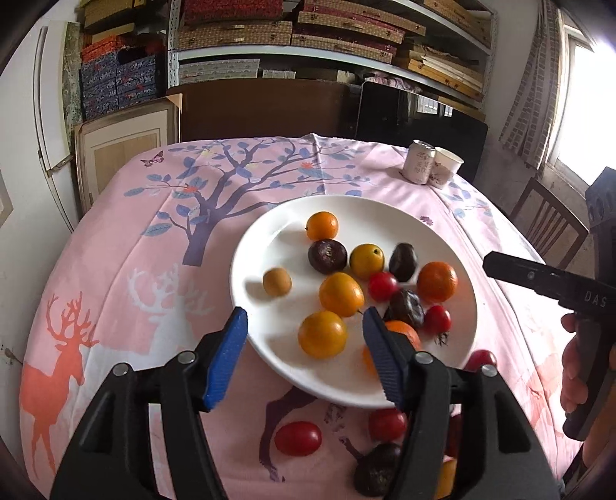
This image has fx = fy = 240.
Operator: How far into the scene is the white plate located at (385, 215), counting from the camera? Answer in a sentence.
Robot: The camera is 30.4 cm from the white plate located at (385, 215).
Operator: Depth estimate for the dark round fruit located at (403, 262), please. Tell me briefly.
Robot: 22.5 cm or so.
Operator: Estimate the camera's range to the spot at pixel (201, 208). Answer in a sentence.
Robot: It's roughly 31.8 cm from the lens.
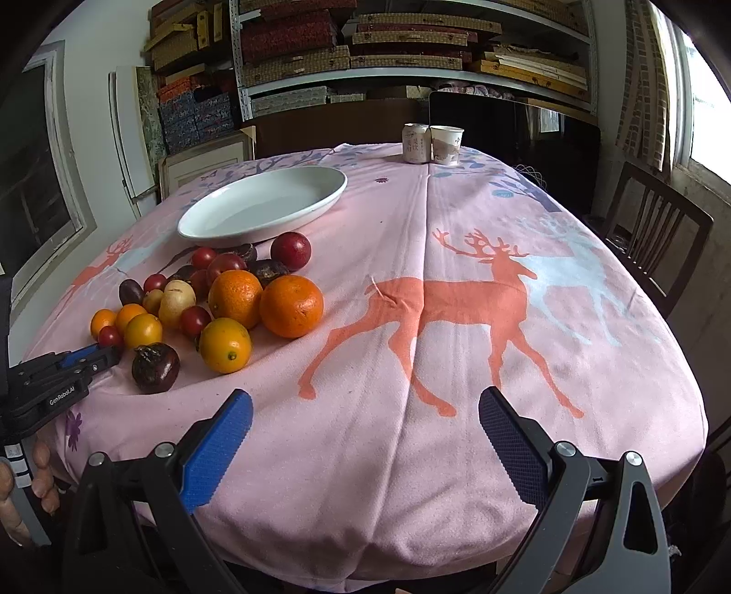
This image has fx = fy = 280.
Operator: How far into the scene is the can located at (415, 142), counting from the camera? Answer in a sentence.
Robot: The camera is 52.0 cm from the can located at (415, 142).
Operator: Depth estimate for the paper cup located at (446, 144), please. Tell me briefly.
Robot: 50.0 cm or so.
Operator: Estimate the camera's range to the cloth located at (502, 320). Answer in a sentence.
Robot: It's roughly 19.4 cm from the lens.
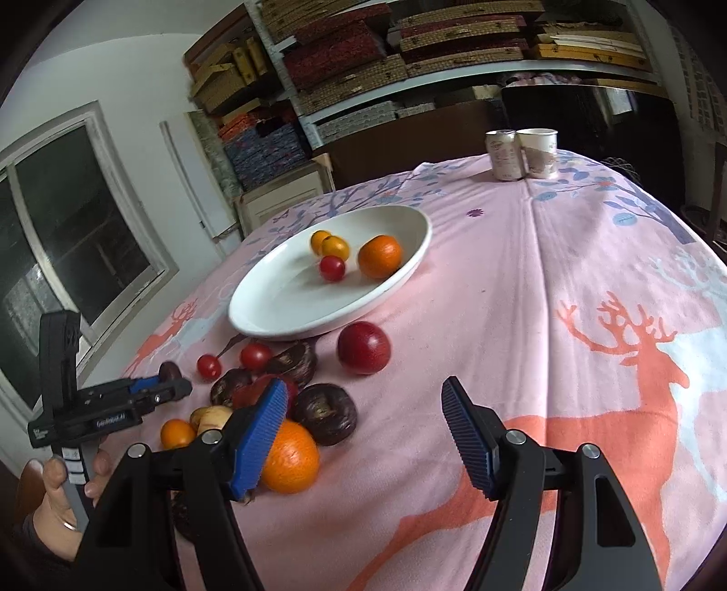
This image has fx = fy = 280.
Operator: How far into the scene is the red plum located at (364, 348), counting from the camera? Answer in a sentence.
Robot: The camera is 18.8 cm from the red plum located at (364, 348).
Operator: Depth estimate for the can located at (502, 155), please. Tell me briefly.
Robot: 38.6 cm or so.
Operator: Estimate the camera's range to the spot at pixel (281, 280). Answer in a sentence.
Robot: It's roughly 37.6 cm from the lens.
